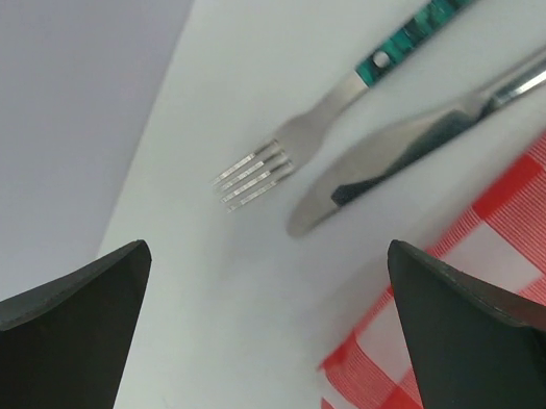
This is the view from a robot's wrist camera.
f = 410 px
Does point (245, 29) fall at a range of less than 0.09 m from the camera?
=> No.
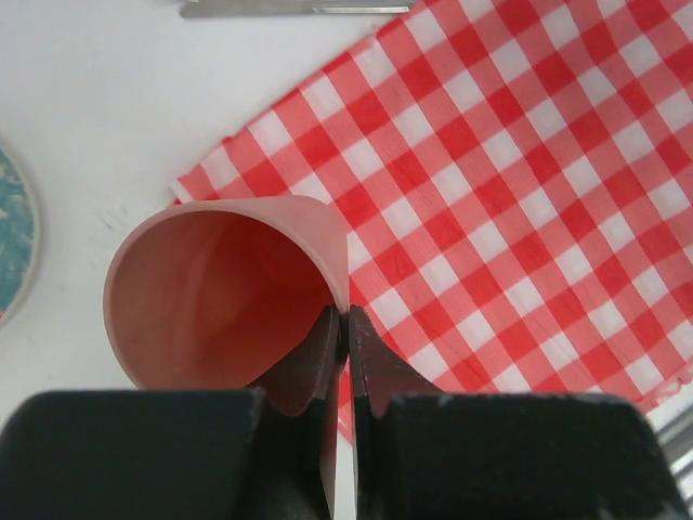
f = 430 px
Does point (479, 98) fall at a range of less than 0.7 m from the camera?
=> Yes.
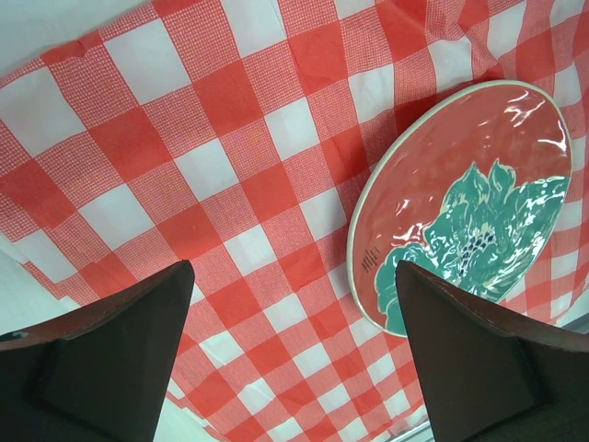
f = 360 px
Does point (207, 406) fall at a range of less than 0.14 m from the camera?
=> No.
